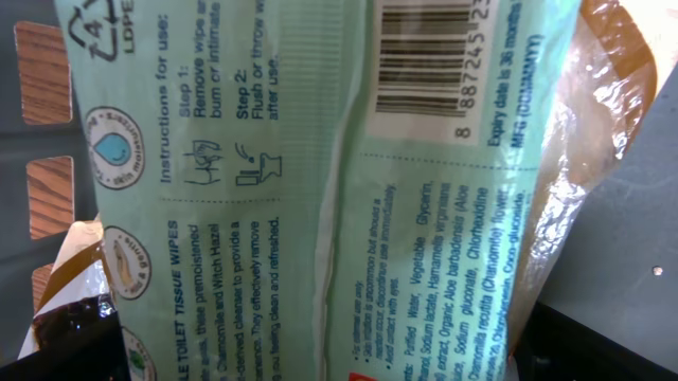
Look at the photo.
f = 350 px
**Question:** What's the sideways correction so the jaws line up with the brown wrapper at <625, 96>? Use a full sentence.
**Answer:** The lateral offset of the brown wrapper at <625, 96> from the gripper fingertips is 5.4 centimeters to the right.

